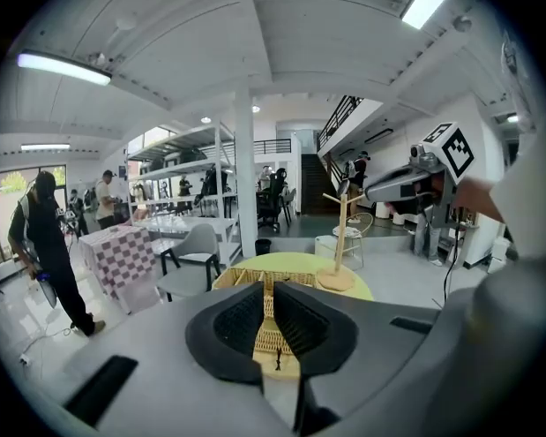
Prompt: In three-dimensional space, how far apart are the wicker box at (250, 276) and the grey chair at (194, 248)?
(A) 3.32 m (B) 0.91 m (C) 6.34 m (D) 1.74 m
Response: B

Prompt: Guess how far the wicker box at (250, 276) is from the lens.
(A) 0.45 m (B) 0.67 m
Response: A

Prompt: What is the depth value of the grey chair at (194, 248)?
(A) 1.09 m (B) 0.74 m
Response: A

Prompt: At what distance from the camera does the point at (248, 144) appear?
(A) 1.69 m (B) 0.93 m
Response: A

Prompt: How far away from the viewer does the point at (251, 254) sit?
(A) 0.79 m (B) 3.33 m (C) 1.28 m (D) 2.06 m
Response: D

